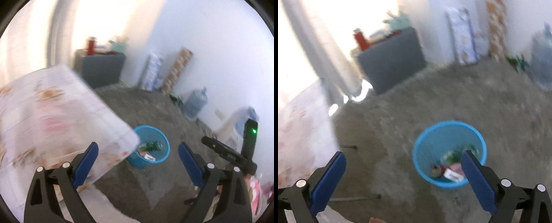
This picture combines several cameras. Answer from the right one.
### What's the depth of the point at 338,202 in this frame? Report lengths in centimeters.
~58.5 centimeters

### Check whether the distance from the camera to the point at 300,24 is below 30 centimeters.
no

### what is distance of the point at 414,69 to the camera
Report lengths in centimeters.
~124.5 centimeters

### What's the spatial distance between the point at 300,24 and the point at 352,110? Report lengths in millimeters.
~868 millimeters

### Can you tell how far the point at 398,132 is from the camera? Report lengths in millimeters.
~848 millimeters

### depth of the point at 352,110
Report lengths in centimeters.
~115.5 centimeters

